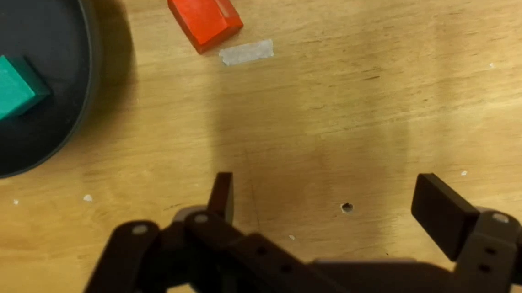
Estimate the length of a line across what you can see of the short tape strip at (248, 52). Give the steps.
True size ≈ 4.3 cm
Endpoints: (221, 58), (273, 47)
Apparent size = sqrt((273 - 221)^2 + (58 - 47)^2) = 53 px
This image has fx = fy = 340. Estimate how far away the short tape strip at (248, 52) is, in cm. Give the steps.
Distance = focal length * true size / apparent size = 340 * 4.3 / 53 = 27.6 cm
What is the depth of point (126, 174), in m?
0.295
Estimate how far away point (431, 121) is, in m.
0.282
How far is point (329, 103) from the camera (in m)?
0.279
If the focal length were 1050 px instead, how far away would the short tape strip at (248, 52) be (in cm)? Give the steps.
Distance = focal length * true size / apparent size = 1050 * 4.3 / 53 = 85.2 cm
